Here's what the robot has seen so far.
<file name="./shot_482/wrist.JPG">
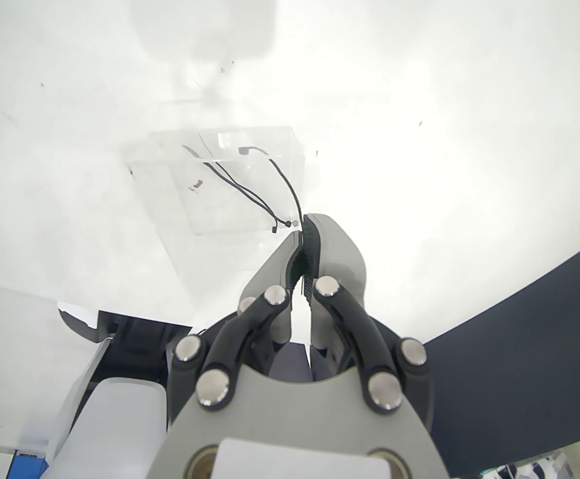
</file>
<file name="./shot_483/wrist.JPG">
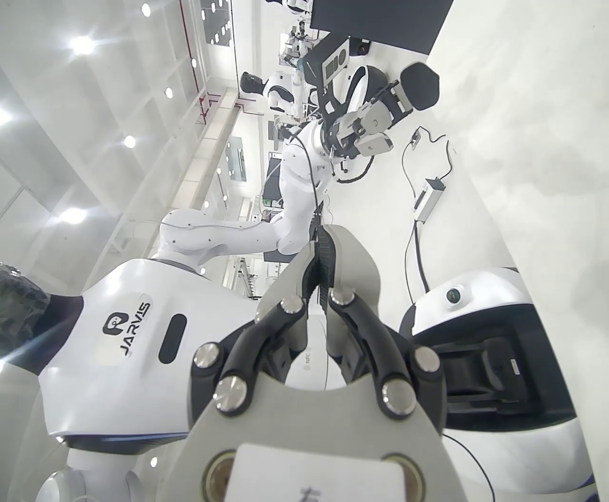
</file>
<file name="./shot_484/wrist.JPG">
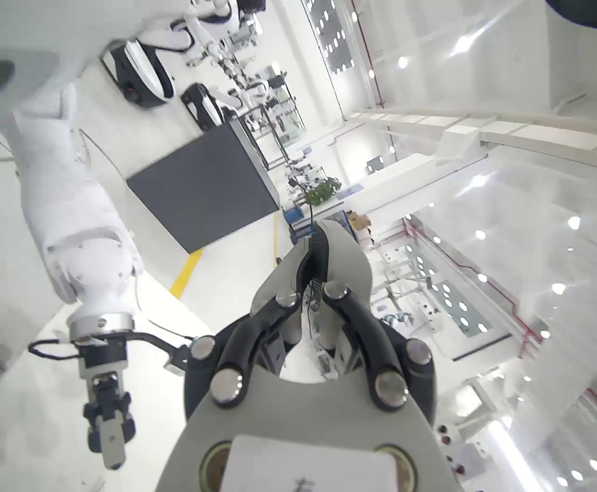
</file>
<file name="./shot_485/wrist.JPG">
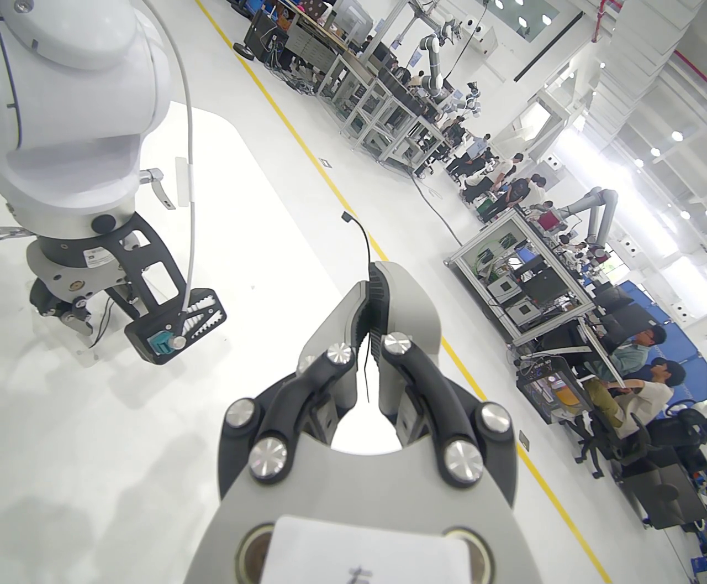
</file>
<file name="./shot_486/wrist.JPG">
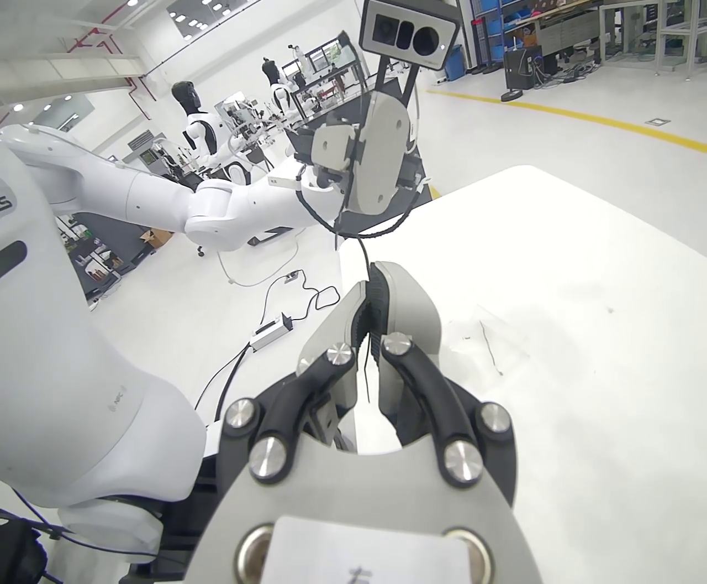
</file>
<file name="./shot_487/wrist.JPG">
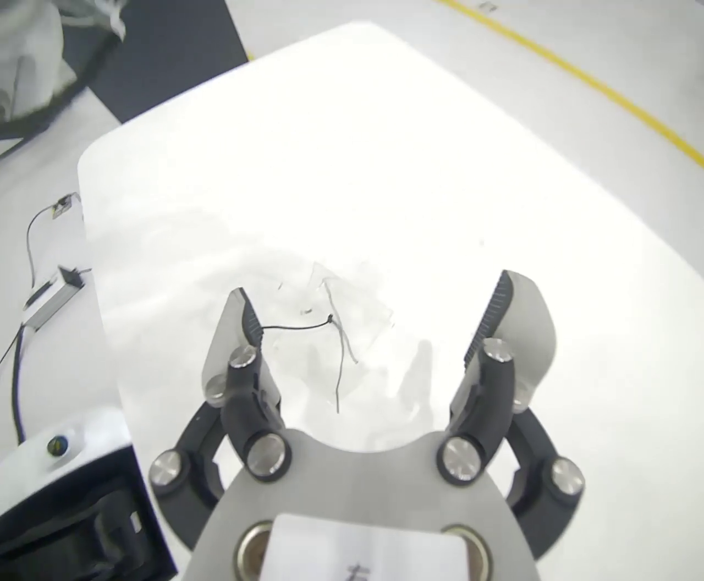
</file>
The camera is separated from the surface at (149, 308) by 28.6 centimeters.
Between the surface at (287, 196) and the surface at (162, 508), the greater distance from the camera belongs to the surface at (287, 196).
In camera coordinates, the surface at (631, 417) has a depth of 20.9 centimeters.
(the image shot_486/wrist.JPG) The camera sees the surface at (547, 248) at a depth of 48.8 centimeters.
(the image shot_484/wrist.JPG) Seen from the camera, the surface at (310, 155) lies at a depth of 688.6 centimeters.
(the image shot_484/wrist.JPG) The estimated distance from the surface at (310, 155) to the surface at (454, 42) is 418.0 centimeters.
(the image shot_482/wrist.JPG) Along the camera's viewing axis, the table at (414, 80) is 12.7 centimeters out.
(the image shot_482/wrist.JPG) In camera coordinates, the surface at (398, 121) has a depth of 14.3 centimeters.
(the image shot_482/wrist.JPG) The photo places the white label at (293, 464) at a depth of 4.6 centimeters.
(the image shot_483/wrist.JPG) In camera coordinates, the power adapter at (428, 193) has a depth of 136.6 centimeters.
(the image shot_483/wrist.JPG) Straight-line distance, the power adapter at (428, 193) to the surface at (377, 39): 99.7 centimeters.
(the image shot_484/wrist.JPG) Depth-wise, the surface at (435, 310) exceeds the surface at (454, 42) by 220.5 centimeters.
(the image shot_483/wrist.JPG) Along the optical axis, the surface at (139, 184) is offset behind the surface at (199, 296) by 374.7 centimeters.
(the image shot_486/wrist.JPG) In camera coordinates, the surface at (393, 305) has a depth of 10.2 centimeters.
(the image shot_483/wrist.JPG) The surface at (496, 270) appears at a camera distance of 66.9 centimeters.
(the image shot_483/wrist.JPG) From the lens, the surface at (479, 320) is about 65.8 centimeters away.
